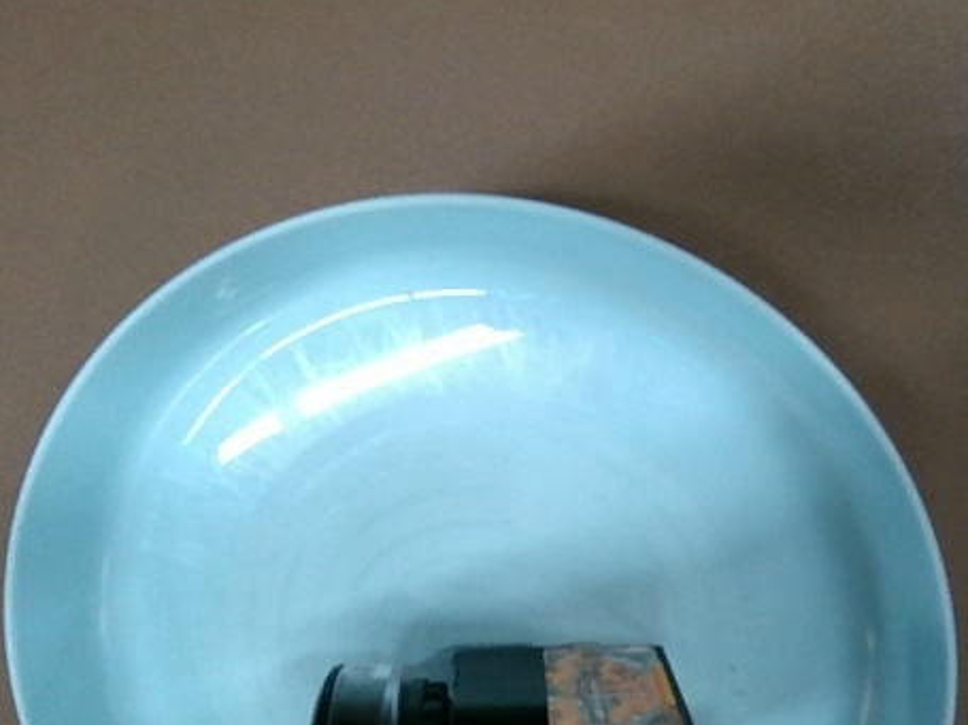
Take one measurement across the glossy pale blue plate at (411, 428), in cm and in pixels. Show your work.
Physical size: about 17.8 cm
Edge pixels: (7, 588), (945, 588)
Size in pixels = 945 - 7 = 938 px
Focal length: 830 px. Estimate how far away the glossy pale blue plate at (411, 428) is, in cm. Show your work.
Distance from the camera = focal length * physical size / size in pixels = 830 * 17.8 / 938 = 15.8 cm
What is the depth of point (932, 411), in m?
0.158
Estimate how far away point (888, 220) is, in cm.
15.1
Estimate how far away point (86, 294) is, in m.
0.167
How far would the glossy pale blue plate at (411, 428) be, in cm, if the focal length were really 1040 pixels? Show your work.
Distance from the camera = focal length * physical size / size in pixels = 1040 * 17.8 / 938 = 19.7 cm
